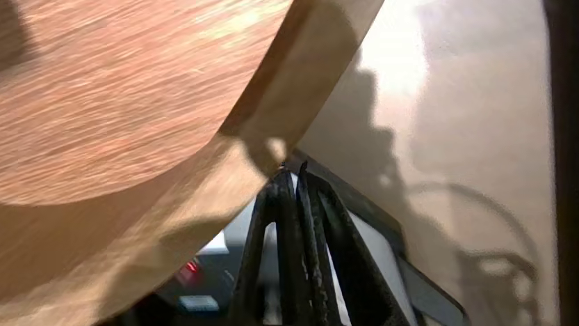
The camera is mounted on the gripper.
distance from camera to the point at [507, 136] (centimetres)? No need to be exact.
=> About 66 cm
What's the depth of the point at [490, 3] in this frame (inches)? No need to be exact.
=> About 24 in
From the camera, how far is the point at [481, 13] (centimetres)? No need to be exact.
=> About 62 cm
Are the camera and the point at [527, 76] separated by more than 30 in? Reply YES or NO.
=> NO
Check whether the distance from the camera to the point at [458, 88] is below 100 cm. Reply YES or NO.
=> YES
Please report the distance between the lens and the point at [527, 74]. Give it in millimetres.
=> About 630 mm
